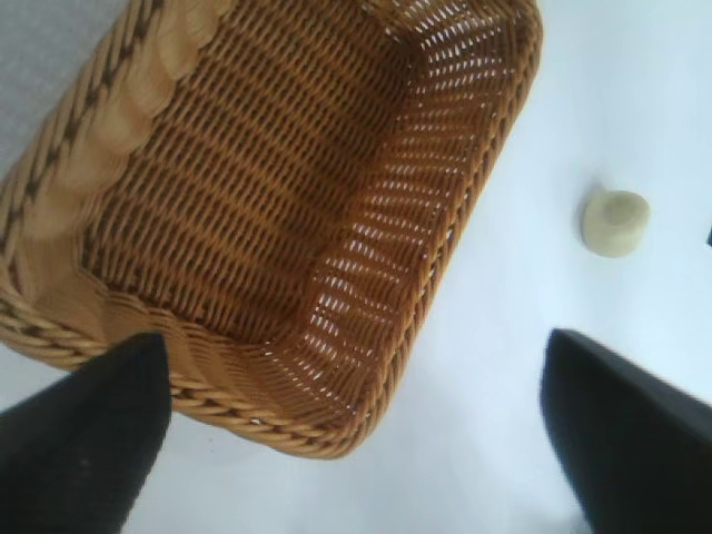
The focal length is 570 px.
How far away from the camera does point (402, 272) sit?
306 mm

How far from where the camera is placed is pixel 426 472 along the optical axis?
43.1 centimetres

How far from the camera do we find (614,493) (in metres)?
0.096

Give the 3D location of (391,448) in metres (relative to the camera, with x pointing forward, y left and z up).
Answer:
(0.411, -0.020, -0.141)

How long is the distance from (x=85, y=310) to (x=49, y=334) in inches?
1.37

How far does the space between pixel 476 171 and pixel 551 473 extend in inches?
12.88

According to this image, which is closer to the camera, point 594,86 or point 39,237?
point 39,237

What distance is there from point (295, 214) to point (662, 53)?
0.428 metres

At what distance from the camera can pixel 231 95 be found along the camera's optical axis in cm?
31.0

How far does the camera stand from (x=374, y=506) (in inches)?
15.96

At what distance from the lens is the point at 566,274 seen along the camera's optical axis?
50.2 centimetres

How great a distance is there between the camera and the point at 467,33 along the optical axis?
13.52 inches

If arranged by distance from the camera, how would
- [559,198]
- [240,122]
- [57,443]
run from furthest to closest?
[559,198] → [240,122] → [57,443]

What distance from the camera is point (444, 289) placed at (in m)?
0.428

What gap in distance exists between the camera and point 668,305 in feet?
1.950

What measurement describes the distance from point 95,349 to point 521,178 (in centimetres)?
35.3

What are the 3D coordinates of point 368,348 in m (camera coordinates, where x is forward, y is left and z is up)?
(0.296, -0.003, -0.050)

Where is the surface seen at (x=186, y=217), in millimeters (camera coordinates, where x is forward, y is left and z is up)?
(301, 92, 18)

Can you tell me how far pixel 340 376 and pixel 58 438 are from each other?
0.220m

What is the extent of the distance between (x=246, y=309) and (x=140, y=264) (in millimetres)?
63

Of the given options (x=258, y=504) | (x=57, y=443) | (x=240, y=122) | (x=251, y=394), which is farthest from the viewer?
(x=258, y=504)
